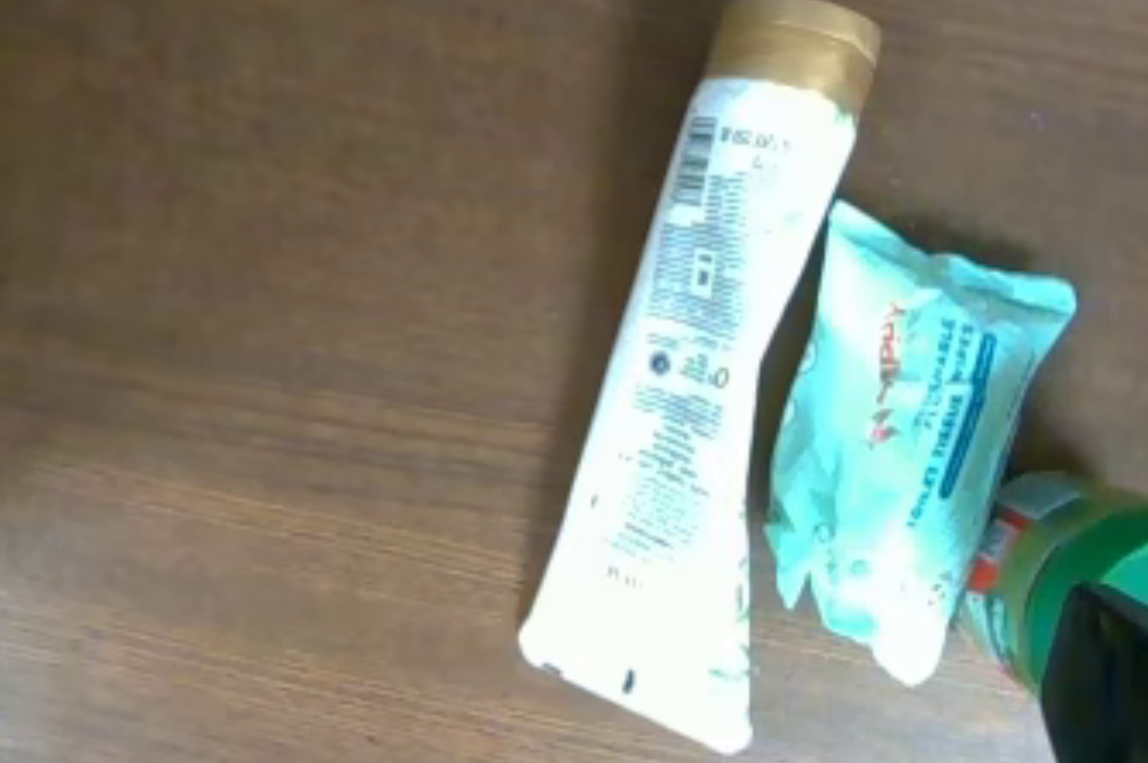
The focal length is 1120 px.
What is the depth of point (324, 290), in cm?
35.5
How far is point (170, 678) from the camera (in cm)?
35.3
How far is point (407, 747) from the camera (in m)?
0.355
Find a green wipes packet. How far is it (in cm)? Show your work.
Pixel: (940, 328)
Edges: (826, 623), (954, 256)
Size in the image = sqrt((954 - 826)^2 + (623 - 256)^2) = 389 px
Physical size ≈ 11.6 cm
Depth = focal length * physical size / size in the image = 1120 * 11.6 / 389 = 33.4 cm
